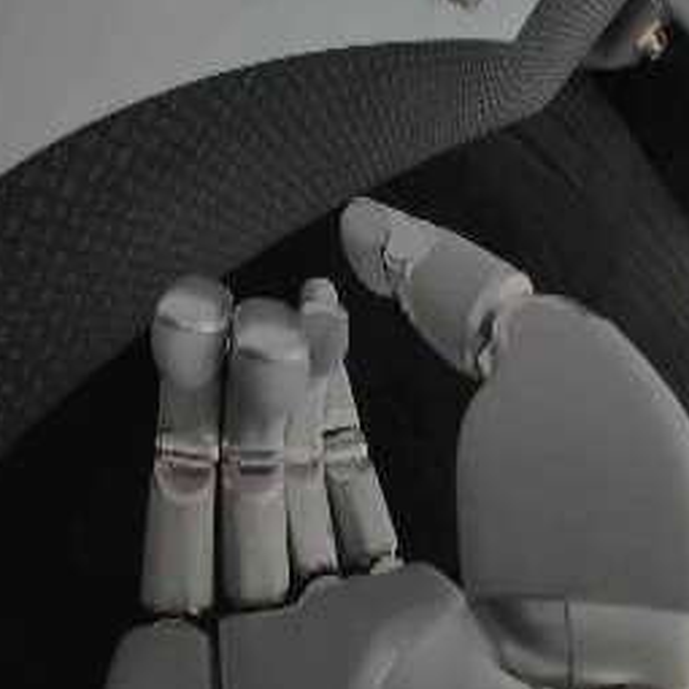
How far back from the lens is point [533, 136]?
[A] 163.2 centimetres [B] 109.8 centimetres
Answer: A
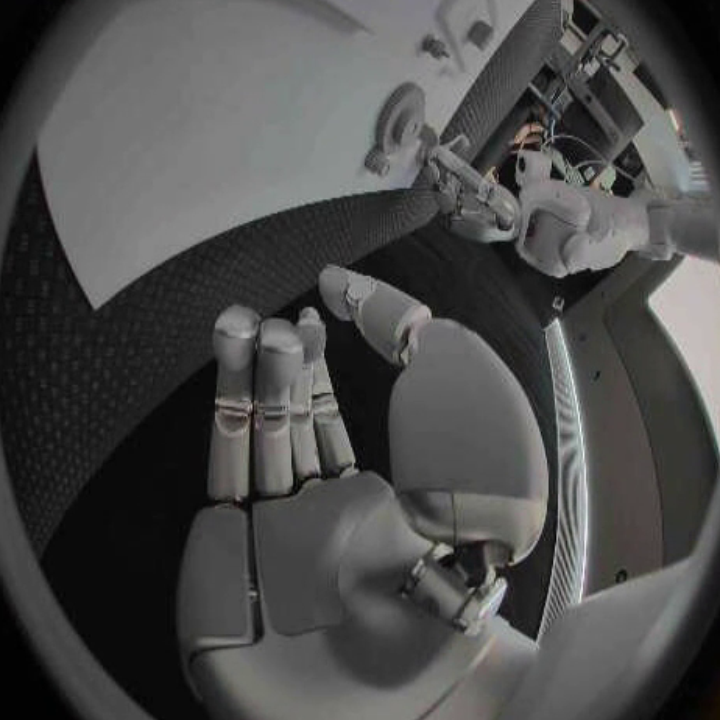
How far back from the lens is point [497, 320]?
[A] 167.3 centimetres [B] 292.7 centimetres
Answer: A
